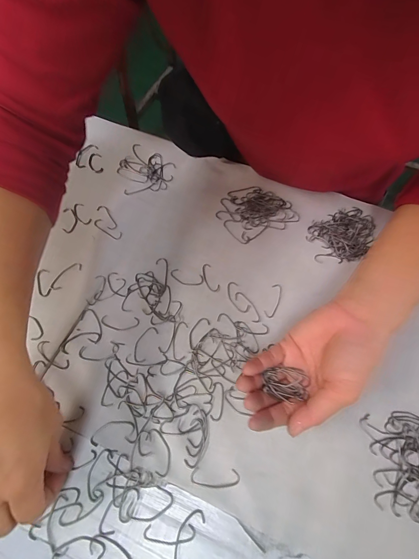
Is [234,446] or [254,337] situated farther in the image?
[254,337]

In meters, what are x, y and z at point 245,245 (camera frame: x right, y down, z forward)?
(0.044, -0.041, 0.361)

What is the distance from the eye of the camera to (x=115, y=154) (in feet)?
1.386

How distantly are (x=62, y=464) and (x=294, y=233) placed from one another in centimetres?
33.7

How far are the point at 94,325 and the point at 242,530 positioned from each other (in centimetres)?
22.5

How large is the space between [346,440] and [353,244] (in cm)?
21.4

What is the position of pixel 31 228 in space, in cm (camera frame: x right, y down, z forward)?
(-13.9, -4.0, 23.0)

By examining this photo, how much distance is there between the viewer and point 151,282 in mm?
332

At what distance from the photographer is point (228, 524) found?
24.0 centimetres

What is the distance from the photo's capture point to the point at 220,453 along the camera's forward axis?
0.857 feet

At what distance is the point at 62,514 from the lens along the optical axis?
0.237 metres

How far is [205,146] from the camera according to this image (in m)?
0.421

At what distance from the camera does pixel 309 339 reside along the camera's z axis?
25.8cm

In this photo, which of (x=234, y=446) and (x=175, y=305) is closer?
(x=234, y=446)

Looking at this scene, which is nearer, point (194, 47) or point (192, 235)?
point (194, 47)

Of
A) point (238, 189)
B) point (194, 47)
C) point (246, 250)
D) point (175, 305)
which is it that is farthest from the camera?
point (238, 189)

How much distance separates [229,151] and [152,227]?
162 mm

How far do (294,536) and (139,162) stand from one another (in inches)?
17.55

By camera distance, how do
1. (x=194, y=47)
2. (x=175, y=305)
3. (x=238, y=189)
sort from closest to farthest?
(x=194, y=47)
(x=175, y=305)
(x=238, y=189)

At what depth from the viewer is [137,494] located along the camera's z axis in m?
0.245

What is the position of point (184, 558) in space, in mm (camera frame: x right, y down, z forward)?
(-20, 216, 228)

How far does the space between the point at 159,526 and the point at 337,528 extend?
145 millimetres

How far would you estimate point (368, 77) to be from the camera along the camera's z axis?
18.2 cm
